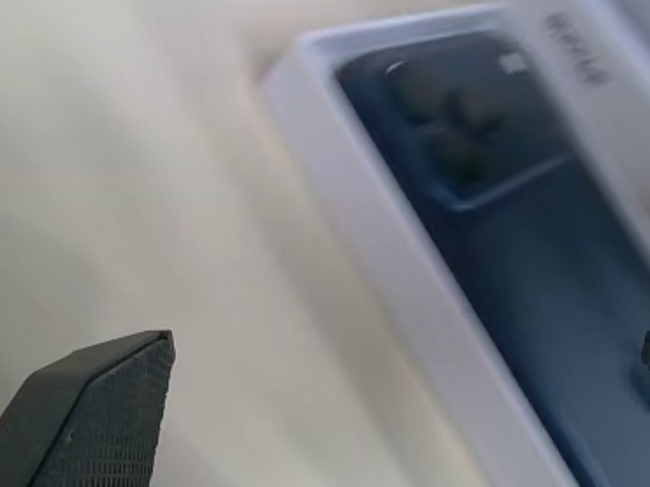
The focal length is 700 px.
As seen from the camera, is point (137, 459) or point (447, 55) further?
point (447, 55)

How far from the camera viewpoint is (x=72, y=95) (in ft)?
0.445

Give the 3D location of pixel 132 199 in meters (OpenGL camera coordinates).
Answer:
(-0.036, 0.008, -0.133)

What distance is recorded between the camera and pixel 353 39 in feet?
0.503

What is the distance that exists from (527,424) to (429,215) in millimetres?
46

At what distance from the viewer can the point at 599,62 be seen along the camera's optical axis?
246 mm

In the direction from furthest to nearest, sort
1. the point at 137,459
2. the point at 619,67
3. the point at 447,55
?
the point at 619,67, the point at 447,55, the point at 137,459

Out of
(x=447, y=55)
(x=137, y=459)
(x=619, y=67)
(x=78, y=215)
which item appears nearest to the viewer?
(x=137, y=459)

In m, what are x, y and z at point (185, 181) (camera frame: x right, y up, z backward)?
(-0.028, 0.012, -0.142)

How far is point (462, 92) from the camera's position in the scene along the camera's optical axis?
0.538ft

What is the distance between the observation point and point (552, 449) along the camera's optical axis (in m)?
0.136

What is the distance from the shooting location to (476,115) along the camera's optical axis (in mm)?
161

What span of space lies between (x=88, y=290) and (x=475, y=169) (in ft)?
0.279

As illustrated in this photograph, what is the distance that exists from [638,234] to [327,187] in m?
0.096

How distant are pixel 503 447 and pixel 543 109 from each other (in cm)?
9.4

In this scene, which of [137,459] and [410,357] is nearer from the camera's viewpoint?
[137,459]

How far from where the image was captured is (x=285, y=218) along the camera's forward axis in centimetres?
15.2

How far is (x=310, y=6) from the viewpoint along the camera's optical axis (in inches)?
7.50

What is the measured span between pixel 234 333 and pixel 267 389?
0.012 metres

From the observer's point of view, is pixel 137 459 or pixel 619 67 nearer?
pixel 137 459

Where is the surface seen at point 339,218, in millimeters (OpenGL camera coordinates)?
(3, 5, -154)

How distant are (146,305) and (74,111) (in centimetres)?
4.0

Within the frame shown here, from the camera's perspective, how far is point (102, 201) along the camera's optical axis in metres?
0.129
